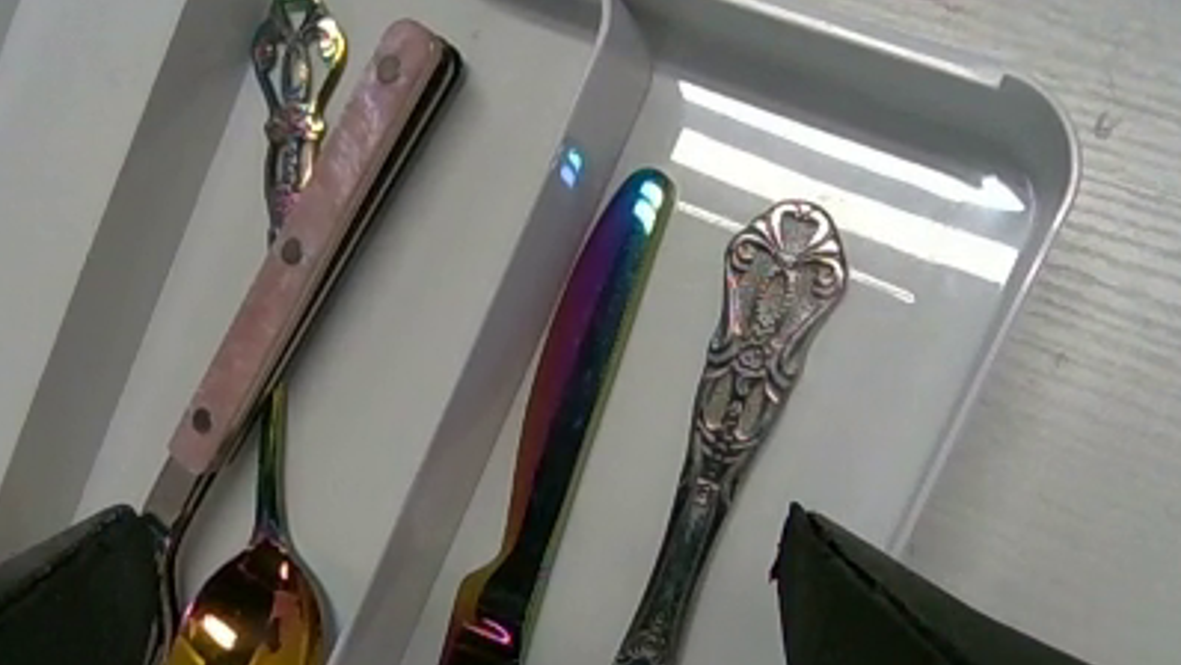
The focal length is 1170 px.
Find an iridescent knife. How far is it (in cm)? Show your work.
Location: (497, 598)
Opposite edges: (457, 591), (533, 615)
Span in pixels = sqrt((533 - 457)^2 + (615 - 591)^2) = 80 px
True span ≈ 1.9 cm
Depth = focal length * true span / span in pixels = 1170 * 1.9 / 80 = 27.8 cm
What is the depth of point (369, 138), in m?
0.259
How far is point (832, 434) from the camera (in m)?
0.251
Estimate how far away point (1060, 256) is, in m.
0.239
